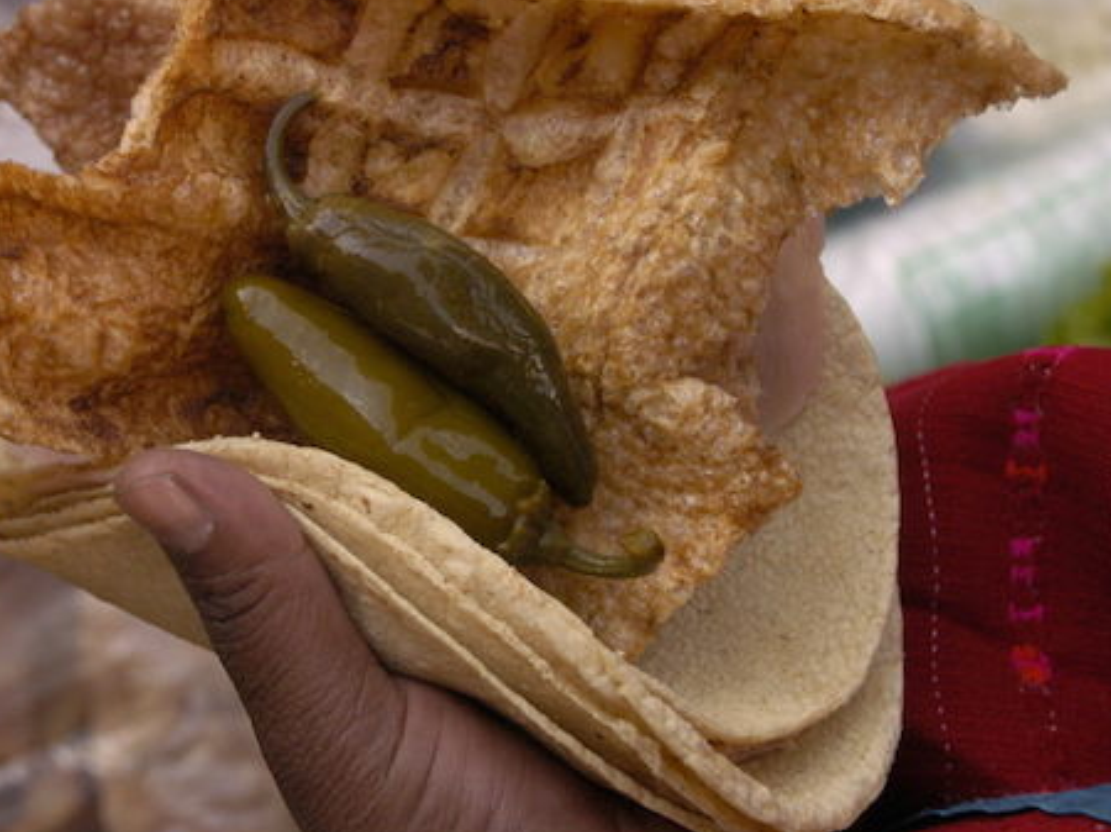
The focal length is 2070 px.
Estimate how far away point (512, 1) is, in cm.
34.3
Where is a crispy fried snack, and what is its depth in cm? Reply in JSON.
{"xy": [413, 117], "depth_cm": 35.4}
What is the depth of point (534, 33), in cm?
34.8
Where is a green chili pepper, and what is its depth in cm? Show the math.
Position in the image: (406, 425)
Endpoints: (223, 292), (643, 574)
Size in pixels = √((643 − 223)² + (574 − 292)²) = 506 px
Actual size ≈ 8.1 cm
Distance from the camera = focal length × actual size / size in pixels = 2070 × 8.1 / 506 = 33.1 cm
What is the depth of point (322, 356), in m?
0.33
